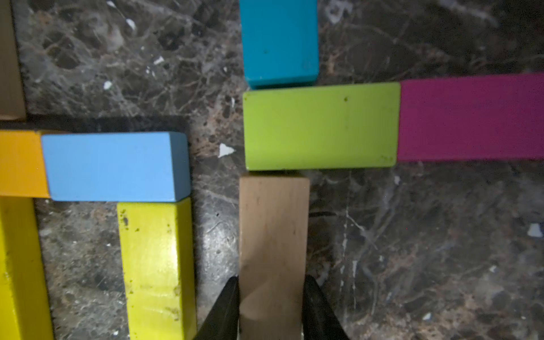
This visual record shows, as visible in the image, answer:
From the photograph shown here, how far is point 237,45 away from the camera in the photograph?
0.09m

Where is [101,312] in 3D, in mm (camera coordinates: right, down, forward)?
(-99, 76, 112)

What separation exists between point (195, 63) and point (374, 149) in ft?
0.29

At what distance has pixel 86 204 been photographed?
103mm

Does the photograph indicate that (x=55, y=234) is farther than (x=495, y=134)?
Yes

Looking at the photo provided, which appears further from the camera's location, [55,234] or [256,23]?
[55,234]

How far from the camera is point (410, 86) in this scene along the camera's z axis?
72 millimetres

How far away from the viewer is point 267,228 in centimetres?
8.1

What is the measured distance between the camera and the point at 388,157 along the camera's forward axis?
7.6 centimetres

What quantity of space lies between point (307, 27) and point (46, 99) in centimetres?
13.2

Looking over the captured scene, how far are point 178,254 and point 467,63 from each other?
0.15 meters

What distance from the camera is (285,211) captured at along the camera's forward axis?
0.08 meters

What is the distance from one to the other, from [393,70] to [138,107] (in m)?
0.12

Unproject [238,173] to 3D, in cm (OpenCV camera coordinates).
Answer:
(-1.5, -0.1, 9.5)

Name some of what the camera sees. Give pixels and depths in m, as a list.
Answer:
- painted green block [320,126]: 0.075 m
- light blue block [111,166]: 0.085 m
- bare-wood tan block [273,229]: 0.081 m

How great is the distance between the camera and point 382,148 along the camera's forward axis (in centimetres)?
7.5

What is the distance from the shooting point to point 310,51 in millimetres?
72

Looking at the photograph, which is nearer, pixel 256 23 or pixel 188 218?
pixel 256 23
